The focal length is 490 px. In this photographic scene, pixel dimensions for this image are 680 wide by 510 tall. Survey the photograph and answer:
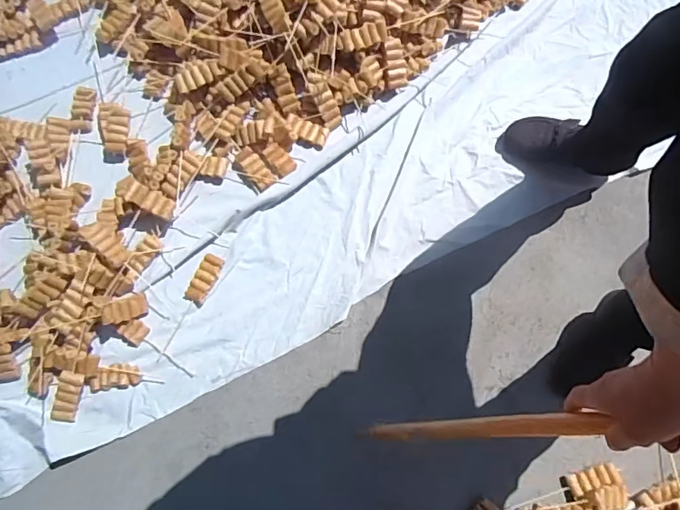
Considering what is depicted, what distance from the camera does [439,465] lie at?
2.948ft

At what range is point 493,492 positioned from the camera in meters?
0.882

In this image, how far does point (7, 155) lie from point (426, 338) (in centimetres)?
90.1

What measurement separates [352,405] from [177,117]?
666mm

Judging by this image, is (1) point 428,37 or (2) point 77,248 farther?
(1) point 428,37

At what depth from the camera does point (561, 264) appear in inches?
39.01

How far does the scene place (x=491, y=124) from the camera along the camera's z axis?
1042 millimetres

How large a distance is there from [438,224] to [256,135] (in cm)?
41.7

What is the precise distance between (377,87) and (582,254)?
1.779 ft

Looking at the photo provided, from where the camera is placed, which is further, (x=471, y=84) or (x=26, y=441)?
(x=471, y=84)

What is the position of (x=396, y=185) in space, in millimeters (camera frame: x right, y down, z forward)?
(117, -142, 1010)

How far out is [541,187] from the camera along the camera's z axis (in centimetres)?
101.4

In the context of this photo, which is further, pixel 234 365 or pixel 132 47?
pixel 132 47

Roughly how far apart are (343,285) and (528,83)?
599mm

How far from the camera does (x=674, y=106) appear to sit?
62.9 centimetres

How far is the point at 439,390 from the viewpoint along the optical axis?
93.0 cm

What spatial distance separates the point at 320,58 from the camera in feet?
3.246

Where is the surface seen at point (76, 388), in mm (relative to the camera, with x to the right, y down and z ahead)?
(-481, 244, 893)

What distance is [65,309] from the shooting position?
869 mm

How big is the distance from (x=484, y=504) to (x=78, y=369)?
77.1 centimetres

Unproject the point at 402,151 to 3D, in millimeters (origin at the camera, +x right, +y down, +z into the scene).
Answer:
(132, -216, 1026)
